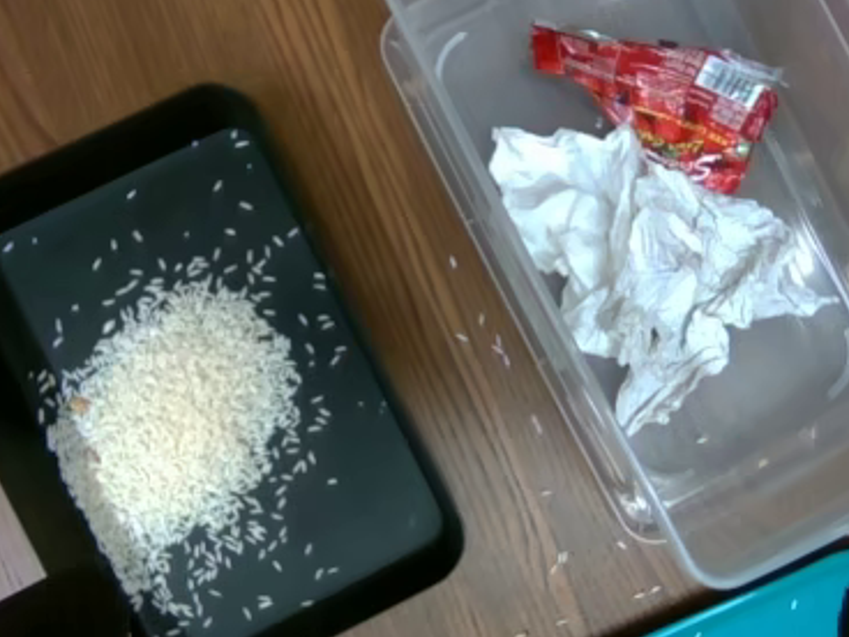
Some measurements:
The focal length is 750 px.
Query: To place the black tray at 367,511 at the red shiny snack wrapper at 695,98, which direction across the image would it travel, left or right?
Result: Right
Query: Say left or right: where is the gripper relative to the white napkin at 670,252 in the picture?
Result: Left
Query: Does a 5.5 inches forward stroke of the gripper carry the fingertips past the red shiny snack wrapper at 695,98?
Result: No
Query: In image coordinates, must the white napkin at 670,252 move up or down to reach the black tray at 367,511?
Result: Down
